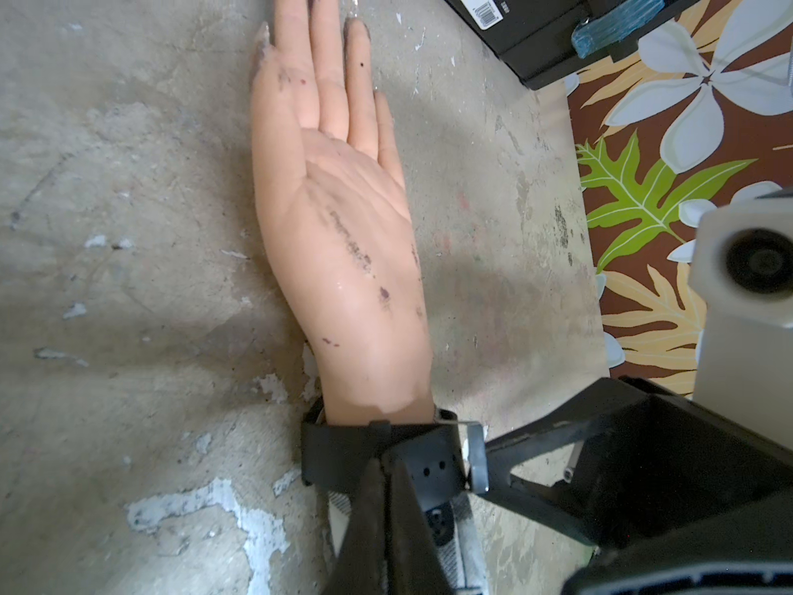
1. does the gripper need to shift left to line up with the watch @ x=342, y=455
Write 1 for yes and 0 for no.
1
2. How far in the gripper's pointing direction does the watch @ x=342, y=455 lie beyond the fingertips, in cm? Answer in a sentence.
For the fingertips to be even with the watch @ x=342, y=455, the arm must advance 1.7 cm.
